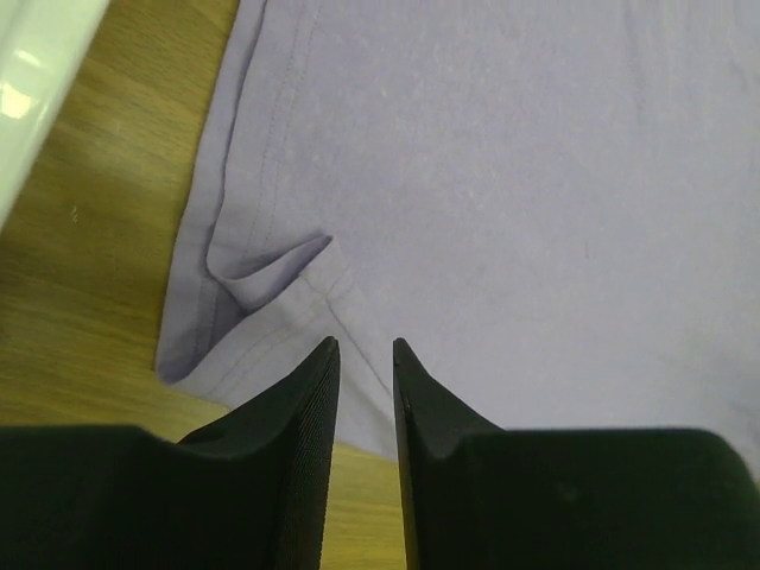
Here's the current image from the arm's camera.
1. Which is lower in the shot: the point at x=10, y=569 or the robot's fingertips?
The point at x=10, y=569
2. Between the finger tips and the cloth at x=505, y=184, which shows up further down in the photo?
The finger tips
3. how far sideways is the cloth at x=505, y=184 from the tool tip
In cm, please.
Right 7.1 cm
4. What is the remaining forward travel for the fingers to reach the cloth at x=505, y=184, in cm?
12.1 cm
